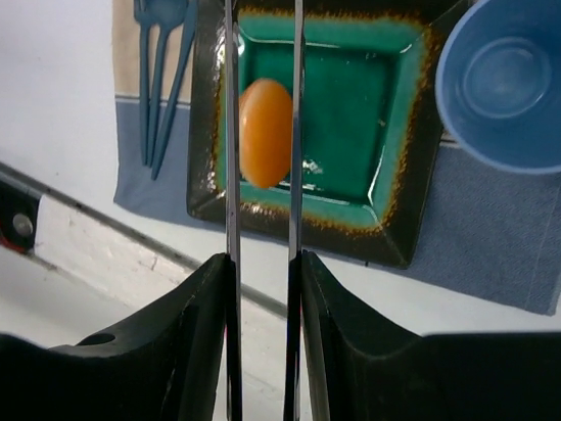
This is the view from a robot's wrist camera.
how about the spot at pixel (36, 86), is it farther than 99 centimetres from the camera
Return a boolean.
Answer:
false
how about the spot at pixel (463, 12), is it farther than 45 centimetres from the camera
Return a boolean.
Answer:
false
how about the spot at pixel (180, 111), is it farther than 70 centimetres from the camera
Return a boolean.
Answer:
false
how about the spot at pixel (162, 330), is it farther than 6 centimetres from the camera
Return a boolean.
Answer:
true
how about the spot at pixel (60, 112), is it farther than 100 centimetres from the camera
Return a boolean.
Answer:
false
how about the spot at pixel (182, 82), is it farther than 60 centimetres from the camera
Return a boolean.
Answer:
false
